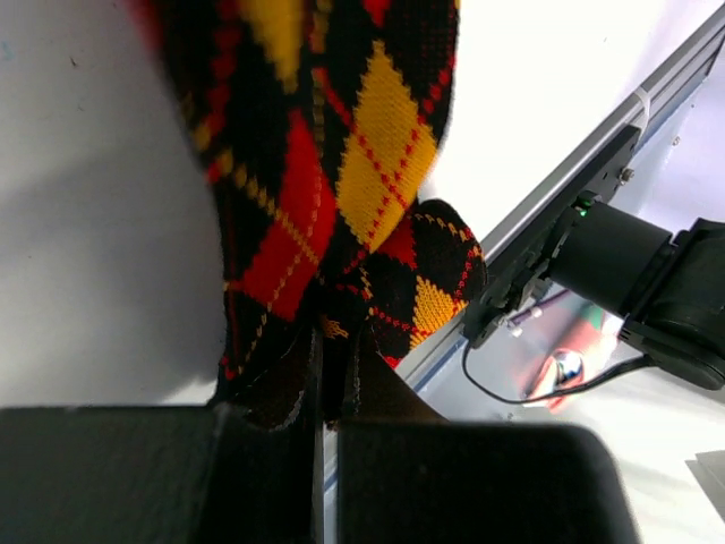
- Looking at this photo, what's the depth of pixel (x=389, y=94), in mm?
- 98 mm
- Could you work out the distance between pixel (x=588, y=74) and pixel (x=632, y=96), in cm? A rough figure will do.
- 11 cm
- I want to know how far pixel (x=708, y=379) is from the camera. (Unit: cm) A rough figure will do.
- 23 cm
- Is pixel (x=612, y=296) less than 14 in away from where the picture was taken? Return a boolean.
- true
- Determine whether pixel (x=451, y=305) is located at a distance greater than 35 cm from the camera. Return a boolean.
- false
